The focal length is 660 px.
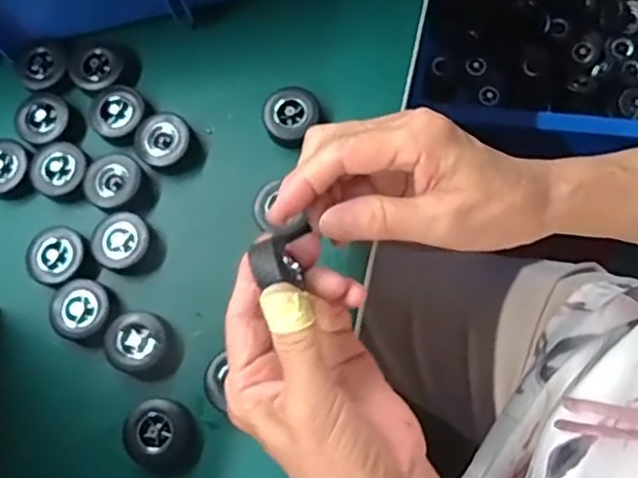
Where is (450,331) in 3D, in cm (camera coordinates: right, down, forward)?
(11.5, 8.1, 56.9)

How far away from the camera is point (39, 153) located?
0.432 m

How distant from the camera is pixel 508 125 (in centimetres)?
61.0

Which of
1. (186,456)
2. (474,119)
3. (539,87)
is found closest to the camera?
(186,456)

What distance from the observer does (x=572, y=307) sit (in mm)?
529

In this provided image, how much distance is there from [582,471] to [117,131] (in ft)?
1.141

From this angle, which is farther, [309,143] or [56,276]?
[56,276]

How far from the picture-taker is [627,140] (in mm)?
598

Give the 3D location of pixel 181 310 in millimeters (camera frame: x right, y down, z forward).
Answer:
(-85, 44, 413)

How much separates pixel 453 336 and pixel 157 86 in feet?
1.041

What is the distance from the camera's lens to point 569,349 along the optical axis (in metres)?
0.469

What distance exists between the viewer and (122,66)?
1.479 feet

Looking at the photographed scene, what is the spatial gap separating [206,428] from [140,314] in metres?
0.080

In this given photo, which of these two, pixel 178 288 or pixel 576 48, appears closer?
pixel 178 288

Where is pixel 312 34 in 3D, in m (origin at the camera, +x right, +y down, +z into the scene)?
(-0.004, -0.140, 0.450)

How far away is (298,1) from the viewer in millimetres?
455

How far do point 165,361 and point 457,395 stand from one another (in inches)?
10.73

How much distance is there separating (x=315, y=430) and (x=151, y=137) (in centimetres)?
22.5

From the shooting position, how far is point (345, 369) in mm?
353

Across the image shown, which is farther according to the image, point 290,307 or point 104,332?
point 104,332

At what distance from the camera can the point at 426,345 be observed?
1.885 ft

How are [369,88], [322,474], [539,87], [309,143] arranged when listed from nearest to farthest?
[322,474], [309,143], [369,88], [539,87]

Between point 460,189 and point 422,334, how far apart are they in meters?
0.273
